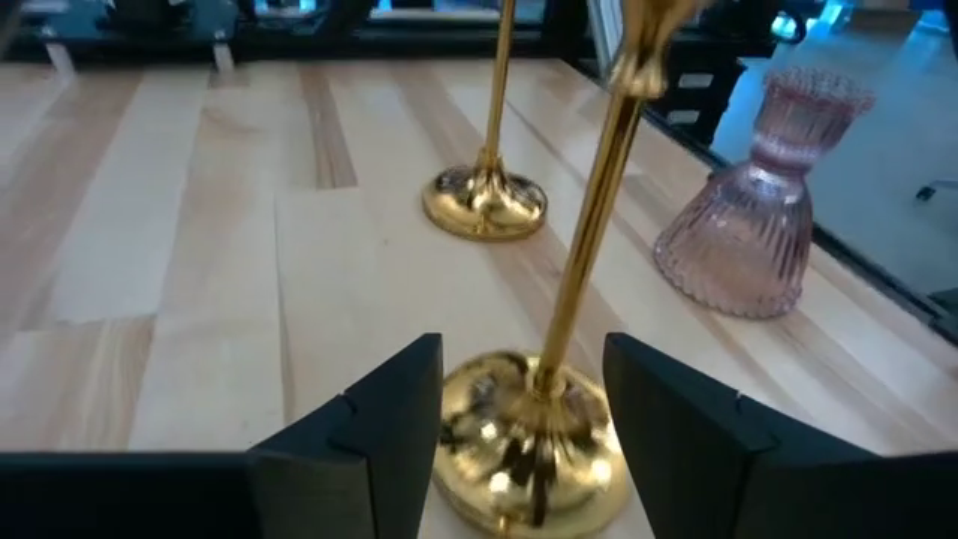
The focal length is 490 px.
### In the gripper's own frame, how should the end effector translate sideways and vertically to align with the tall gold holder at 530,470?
0.4 centimetres to the right, 4.6 centimetres down

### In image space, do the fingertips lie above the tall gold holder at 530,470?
yes

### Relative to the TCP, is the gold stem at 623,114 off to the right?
yes

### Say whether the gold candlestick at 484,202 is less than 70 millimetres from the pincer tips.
no

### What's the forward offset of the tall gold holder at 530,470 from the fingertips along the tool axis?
roughly 1.7 centimetres

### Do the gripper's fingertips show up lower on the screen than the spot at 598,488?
no

